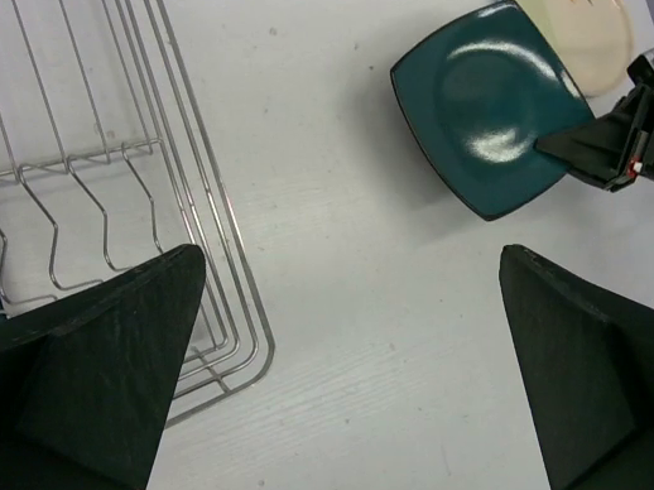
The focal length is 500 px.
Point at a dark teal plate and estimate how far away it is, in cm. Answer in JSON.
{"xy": [482, 86], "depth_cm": 47.9}
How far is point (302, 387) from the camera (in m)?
0.43
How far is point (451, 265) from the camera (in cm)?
51.8
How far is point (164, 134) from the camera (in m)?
0.42
